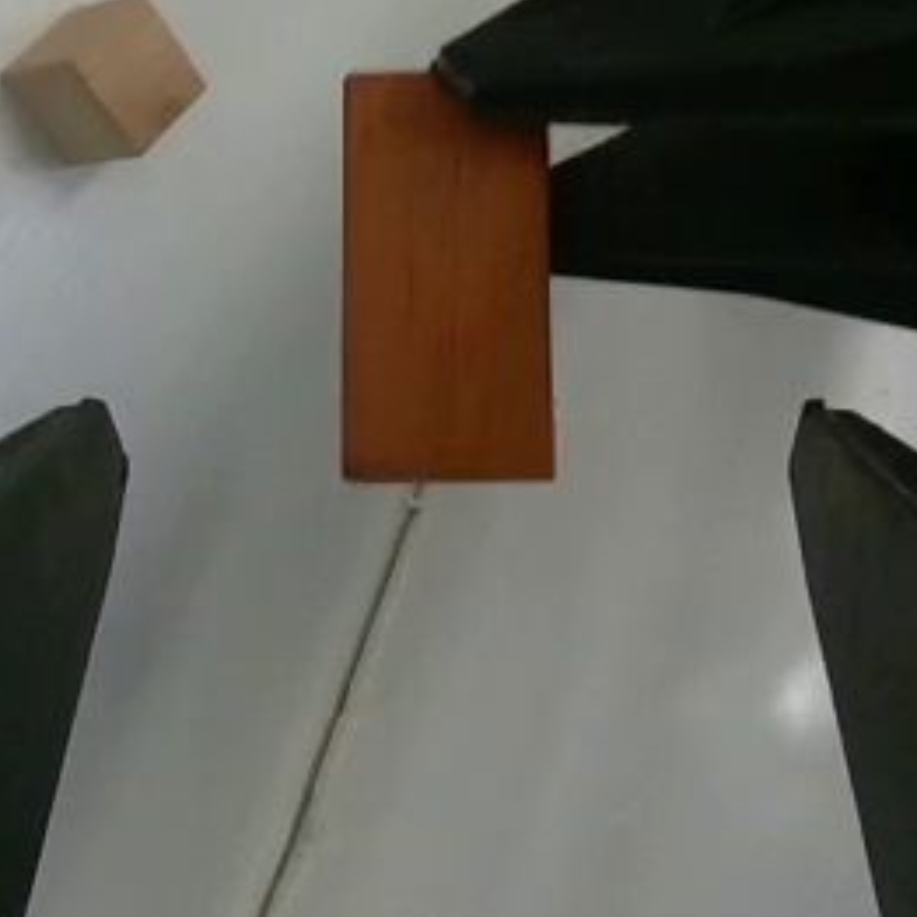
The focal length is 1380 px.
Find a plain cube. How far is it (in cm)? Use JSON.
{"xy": [103, 78], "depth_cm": 32.3}
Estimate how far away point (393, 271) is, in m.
0.195
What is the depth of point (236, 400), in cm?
38.7
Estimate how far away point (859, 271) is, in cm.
19.4
